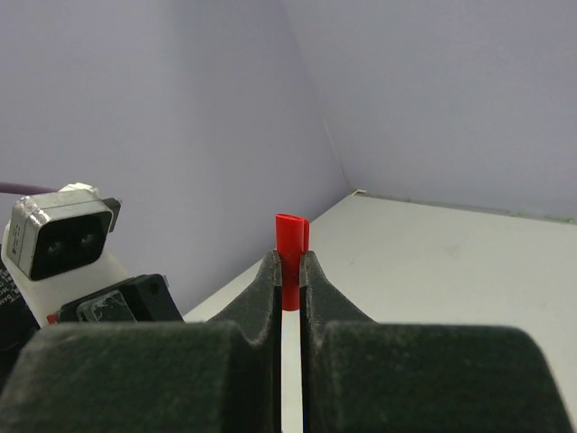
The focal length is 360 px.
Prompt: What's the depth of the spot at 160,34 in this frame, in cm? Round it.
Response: I'd say 66 centimeters.

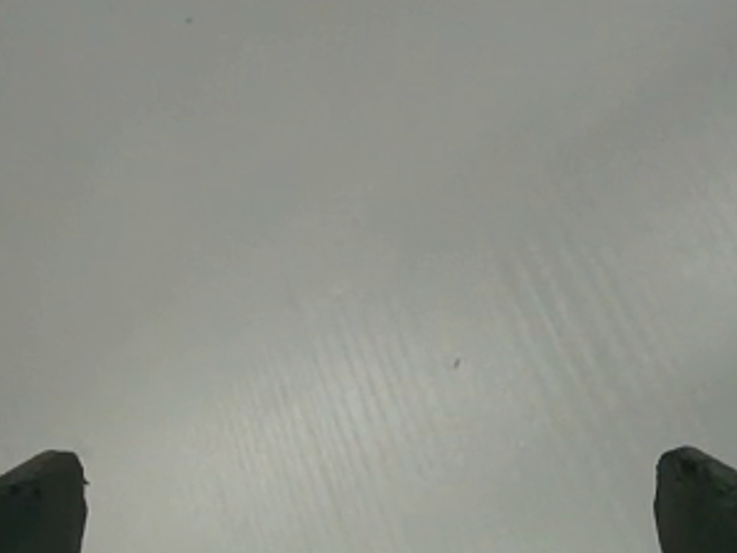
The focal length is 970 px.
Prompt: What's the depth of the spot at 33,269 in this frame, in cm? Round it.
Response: I'd say 36 centimeters.

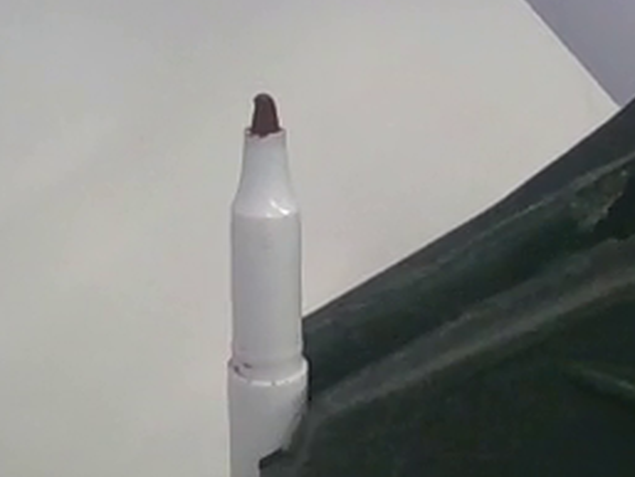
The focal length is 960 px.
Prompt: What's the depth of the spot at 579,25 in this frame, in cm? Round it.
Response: I'd say 66 centimeters.

